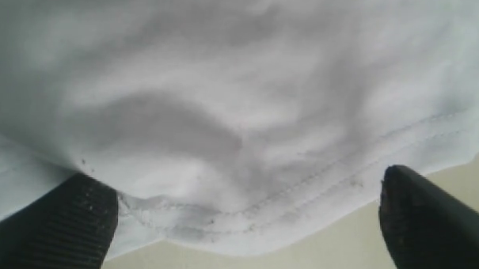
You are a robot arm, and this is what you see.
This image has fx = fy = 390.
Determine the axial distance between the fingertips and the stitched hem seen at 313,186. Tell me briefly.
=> The approach-axis offset between the TCP and the stitched hem seen at 313,186 is 1.3 cm.
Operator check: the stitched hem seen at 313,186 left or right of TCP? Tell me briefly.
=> In this image, the stitched hem seen at 313,186 sits on the gripper's right.
